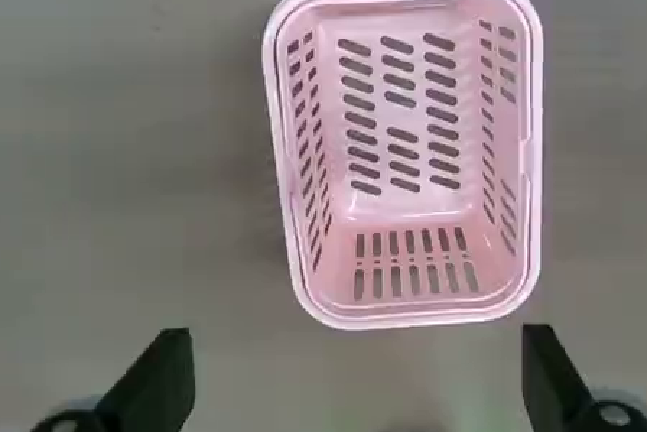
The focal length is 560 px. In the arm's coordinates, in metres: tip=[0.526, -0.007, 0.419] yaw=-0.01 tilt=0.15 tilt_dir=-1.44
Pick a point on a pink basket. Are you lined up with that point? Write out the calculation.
Pink basket: at (406, 81)
Going straight down, the gripper lands at: (376, 79)
Offset right in the image ≈ 0.030 m
Offset up in the image ≈ -0.003 m
Image right, in the arm's axes = (cos(yaw), sin(yaw)) = (cos(-0.01), sin(-0.01)) = (1.000, -0.010)
Image up, in the arm's axes = (-sin(yaw), cos(yaw)) = (0.010, 1.000)
Move = offset right × image right + offset up × image up = 0.030 × (1.000, -0.010) + (-0.003) × (0.010, 1.000) = (0.030, -0.003) m
New position = tip + move = (0.526, -0.007) + (0.030, -0.003) = (0.556, -0.010) m
Length of the move = √(0.030² + (-0.003)²) = 0.030 m
Lined up (within 0.02 m)? 0.030 ≥ 0.02, so no
